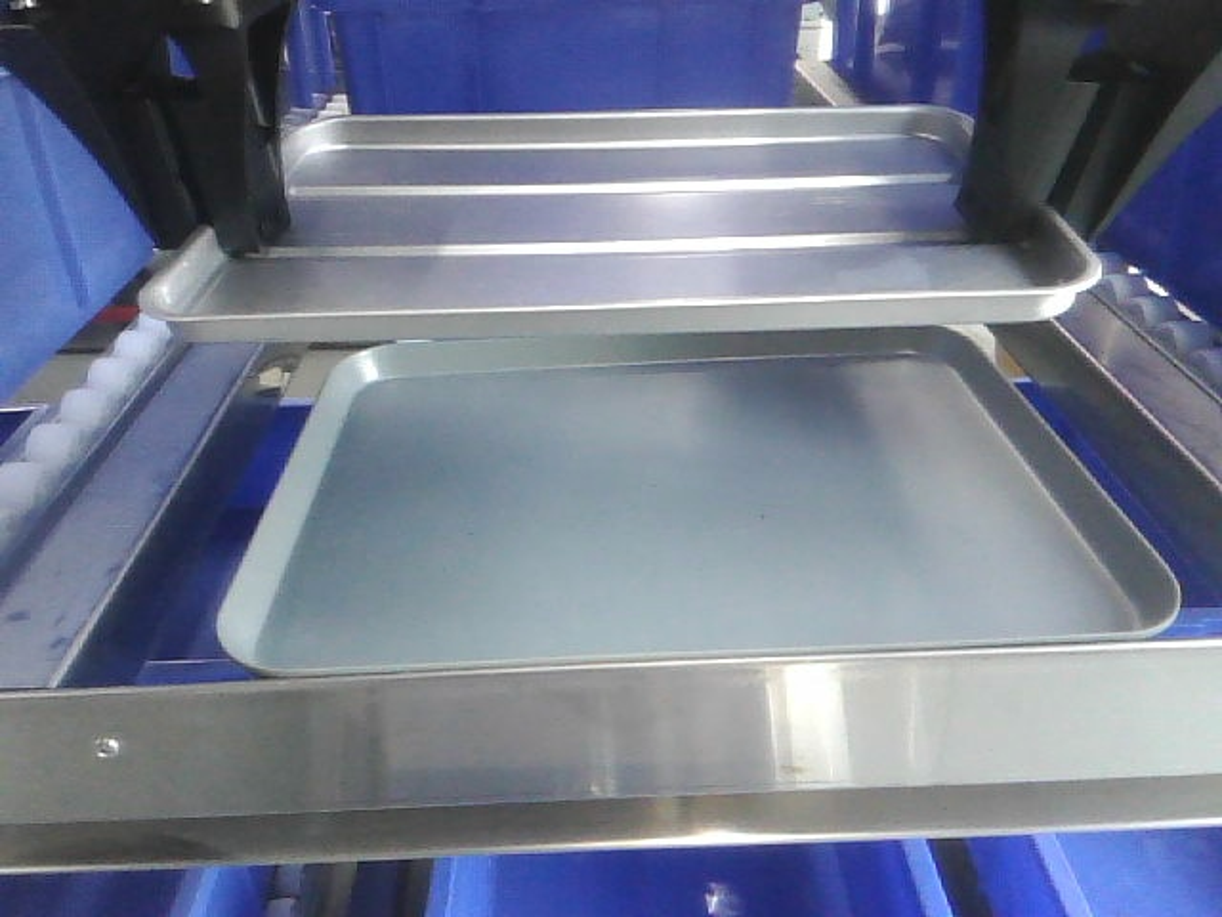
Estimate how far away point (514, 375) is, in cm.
52.2
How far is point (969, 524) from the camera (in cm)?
39.8
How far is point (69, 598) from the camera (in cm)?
34.7
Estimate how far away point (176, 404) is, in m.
0.471
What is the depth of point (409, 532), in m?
0.400
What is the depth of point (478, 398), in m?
0.501
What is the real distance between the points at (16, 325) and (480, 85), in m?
0.355
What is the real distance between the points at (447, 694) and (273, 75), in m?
0.196
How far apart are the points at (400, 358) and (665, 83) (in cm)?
32.7
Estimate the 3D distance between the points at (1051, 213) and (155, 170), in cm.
24.4
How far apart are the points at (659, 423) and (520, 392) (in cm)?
8.3
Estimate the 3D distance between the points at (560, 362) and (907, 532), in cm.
22.1
